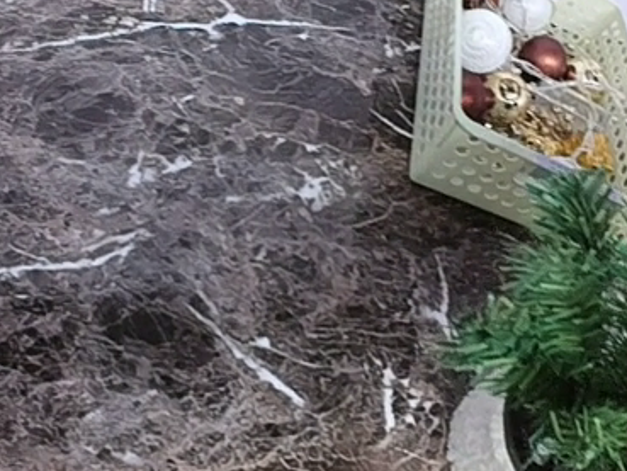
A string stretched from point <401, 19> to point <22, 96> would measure 13.2 inches.
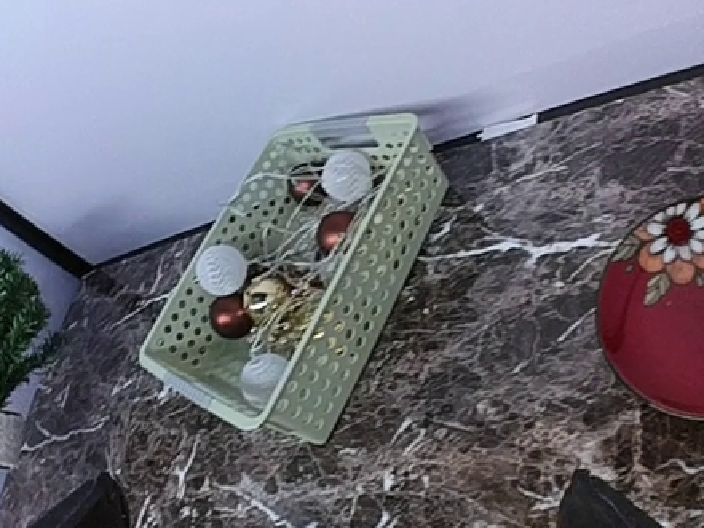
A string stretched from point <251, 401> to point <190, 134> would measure 13.7 inches.
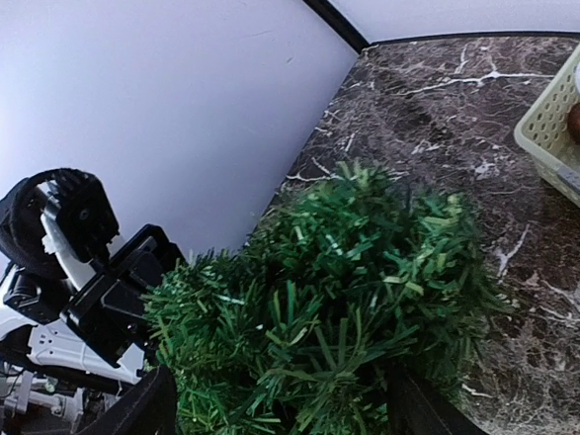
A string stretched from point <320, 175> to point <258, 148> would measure 6.7 inches.
